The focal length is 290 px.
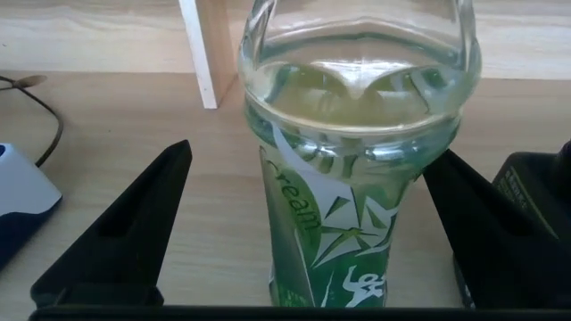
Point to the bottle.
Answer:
(358, 178)

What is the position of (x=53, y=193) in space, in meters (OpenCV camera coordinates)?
(-0.209, 0.029, 0.264)

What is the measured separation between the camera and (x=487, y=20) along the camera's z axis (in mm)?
372

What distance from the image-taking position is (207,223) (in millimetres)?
254

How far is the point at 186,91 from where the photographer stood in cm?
43.0

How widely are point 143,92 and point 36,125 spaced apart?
5.50 inches

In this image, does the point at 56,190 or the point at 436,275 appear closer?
the point at 436,275

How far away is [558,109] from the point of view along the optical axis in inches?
14.22

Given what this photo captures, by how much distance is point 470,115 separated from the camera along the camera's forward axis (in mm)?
357

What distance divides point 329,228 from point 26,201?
27.1 centimetres

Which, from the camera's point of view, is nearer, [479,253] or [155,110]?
[479,253]

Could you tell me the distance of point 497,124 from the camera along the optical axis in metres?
0.344

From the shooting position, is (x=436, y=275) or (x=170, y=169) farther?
(x=436, y=275)

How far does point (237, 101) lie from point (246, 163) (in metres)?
0.127

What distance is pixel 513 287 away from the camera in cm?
7.0

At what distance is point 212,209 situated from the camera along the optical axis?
0.867 ft

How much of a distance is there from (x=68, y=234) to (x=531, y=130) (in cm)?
49.1

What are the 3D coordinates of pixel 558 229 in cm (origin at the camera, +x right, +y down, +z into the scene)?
(11.7, 2.9, 12.3)
